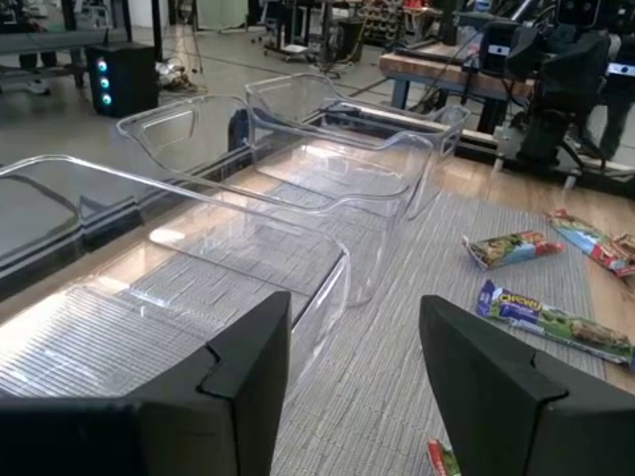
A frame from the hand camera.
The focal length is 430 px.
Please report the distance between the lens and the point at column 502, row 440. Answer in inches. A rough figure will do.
Around 3 inches.
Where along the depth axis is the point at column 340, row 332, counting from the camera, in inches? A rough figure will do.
Estimated at 13 inches.
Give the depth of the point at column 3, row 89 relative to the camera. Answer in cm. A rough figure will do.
It's 365 centimetres away.
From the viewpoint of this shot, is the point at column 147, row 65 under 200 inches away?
yes
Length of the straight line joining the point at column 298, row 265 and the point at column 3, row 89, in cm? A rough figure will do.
Somewhere around 438 centimetres.
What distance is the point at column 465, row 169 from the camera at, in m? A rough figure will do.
Looks like 0.67 metres.
